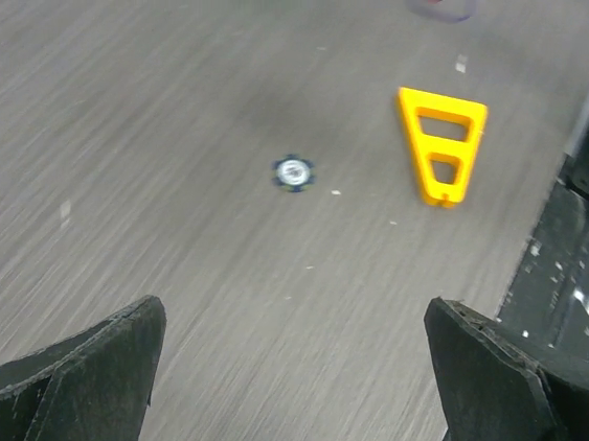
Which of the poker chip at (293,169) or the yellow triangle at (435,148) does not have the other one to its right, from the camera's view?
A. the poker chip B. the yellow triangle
B
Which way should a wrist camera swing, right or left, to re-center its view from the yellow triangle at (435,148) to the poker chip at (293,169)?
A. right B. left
B
